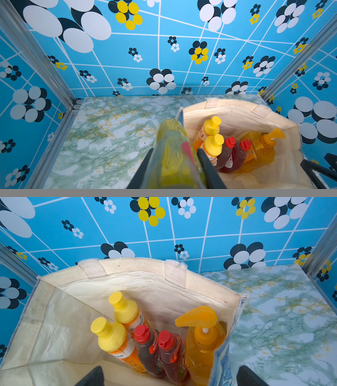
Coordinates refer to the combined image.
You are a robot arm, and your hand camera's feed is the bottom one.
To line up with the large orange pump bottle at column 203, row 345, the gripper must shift right.
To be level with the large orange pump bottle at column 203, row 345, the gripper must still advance 9.5 centimetres.
